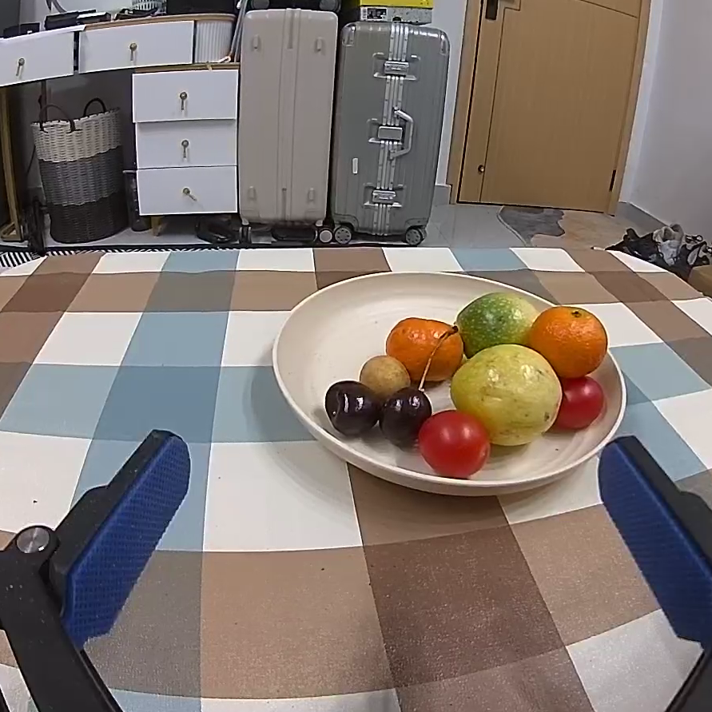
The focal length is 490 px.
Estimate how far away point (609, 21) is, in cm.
243.1
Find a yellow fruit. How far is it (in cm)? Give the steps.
Pixel: (506, 394)
Endpoints: (473, 355), (547, 431)
Size in pixels = √((547 - 473)² + (431 - 355)²) = 106 px
Actual size ≈ 6.2 cm
Depth = focal length · actual size / size in pixels = 490 · 6.2 / 106 = 28.7 cm
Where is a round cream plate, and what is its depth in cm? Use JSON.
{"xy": [319, 343], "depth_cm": 36.0}
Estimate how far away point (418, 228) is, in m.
2.050
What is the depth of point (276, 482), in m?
0.253
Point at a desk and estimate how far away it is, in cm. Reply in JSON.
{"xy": [245, 591], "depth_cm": 18.9}
